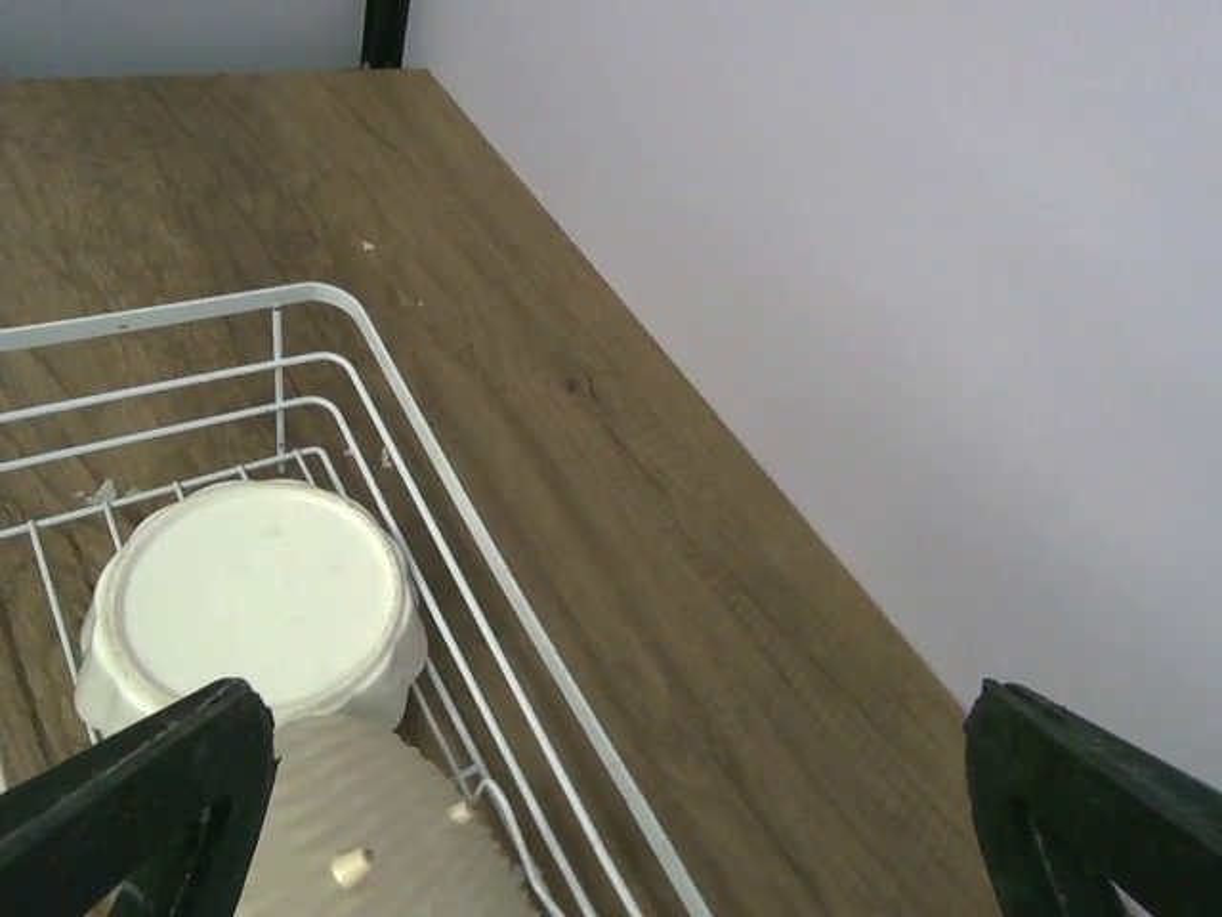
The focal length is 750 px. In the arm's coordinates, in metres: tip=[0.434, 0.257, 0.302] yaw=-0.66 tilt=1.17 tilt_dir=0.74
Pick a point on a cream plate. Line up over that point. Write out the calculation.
Cream plate: pixel (365, 820)
Where the gripper would land: below the picture
Error right in the picture ≈ -0.016 m
Error up in the picture ≈ 0.028 m
Picture right, in the arm's axes = (cos(yaw), sin(yaw)) = (cos(-0.66), sin(-0.66)) = (0.790, -0.613)
Picture up, in the arm's axes = (-sin(yaw), cos(yaw)) = (0.613, 0.790)
Move = error right × picture right + error up × picture up = -0.016 × (0.790, -0.613) + 0.028 × (0.613, 0.790) = (0.005, 0.032) m
Target = tip + move = (0.434, 0.257) + (0.005, 0.032) = (0.439, 0.289) m
Distance to move = √(0.005² + 0.032²) = 0.032 m
Already lined up (within 0.02 m)? 0.032 ≥ 0.02, so no
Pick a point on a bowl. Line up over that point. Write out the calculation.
Bowl: pixel (247, 595)
Where the gripper would land: below the picture
Error right in the picture ≈ -0.077 m
Error up in the picture ≈ 0.116 m
Picture right, in the arm's axes = (cos(yaw), sin(yaw)) = (cos(-0.66), sin(-0.66)) = (0.790, -0.613)
Picture up, in the arm's axes = (-sin(yaw), cos(yaw)) = (0.613, 0.790)
Move = error right × picture right + error up × picture up = -0.077 × (0.790, -0.613) + 0.116 × (0.613, 0.790) = (0.010, 0.139) m
Target = tip + move = (0.434, 0.257) + (0.010, 0.139) = (0.444, 0.396) m
Distance to move = √(0.010² + 0.139²) = 0.139 m
Already lined up (within 0.02 m)? 0.139 ≥ 0.02, so no
